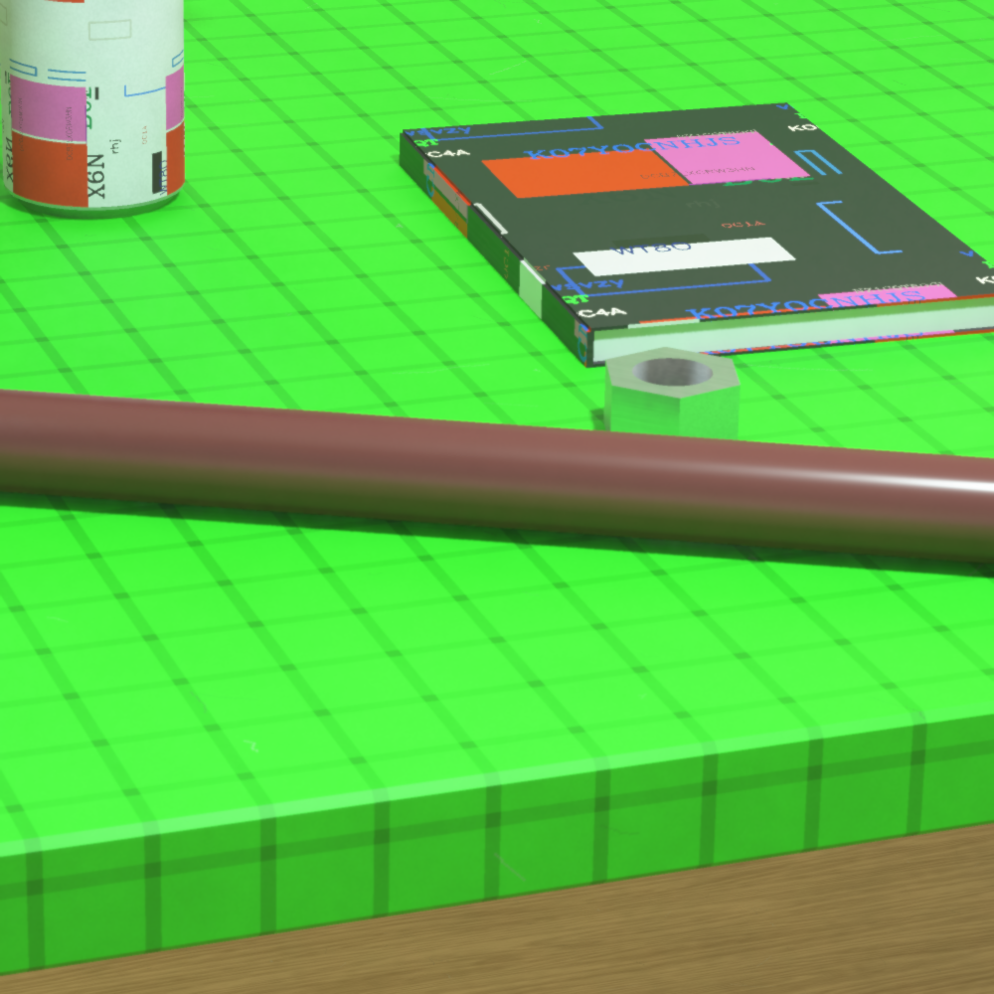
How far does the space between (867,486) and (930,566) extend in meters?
0.027

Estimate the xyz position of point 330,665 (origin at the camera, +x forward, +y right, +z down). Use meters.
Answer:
(0.889, -0.037, 0.037)

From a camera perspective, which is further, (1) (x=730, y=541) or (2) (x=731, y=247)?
(2) (x=731, y=247)

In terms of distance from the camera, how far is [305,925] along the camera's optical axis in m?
0.837

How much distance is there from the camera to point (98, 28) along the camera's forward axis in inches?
45.18

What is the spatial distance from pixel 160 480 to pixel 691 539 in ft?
0.414

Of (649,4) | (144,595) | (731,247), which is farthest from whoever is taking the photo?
(649,4)

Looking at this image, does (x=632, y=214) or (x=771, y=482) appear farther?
(x=632, y=214)

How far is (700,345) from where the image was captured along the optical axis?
1.076 m

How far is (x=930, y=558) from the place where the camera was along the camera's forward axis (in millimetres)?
943

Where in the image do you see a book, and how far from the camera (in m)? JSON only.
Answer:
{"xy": [700, 233], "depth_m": 1.137}

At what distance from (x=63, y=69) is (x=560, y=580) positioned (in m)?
0.293

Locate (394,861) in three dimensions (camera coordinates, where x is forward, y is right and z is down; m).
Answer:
(0.839, -0.021, 0.075)

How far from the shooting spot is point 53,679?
0.880m

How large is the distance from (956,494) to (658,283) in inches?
7.18

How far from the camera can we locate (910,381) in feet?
3.484

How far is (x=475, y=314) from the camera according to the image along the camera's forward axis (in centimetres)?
110.3

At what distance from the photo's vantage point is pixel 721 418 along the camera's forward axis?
1.009m
